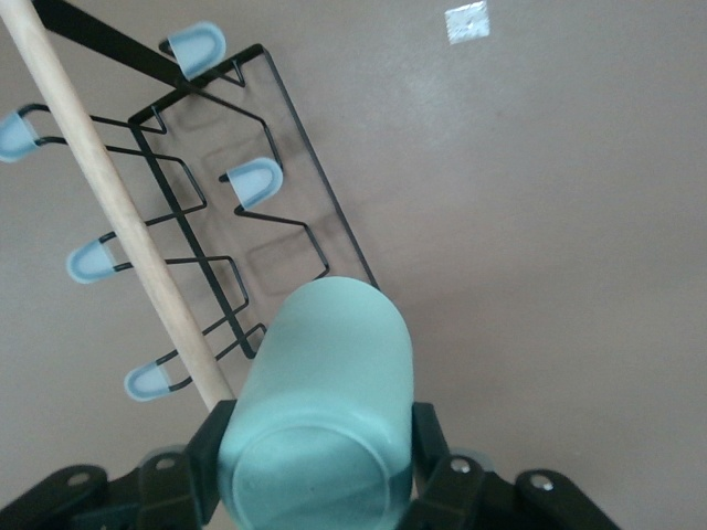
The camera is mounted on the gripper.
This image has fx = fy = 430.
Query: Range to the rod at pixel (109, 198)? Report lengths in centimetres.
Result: Approximately 17 cm.
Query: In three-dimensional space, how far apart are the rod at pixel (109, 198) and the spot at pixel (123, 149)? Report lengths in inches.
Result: Around 9 in, point to point.
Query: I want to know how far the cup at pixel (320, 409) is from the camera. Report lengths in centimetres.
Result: 12 cm from the camera.
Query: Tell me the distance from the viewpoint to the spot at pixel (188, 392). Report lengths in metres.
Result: The spot at pixel (188, 392) sits about 0.40 m away.
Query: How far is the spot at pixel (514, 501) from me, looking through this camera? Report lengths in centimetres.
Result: About 10 cm.
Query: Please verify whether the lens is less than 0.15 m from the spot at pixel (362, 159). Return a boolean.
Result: False
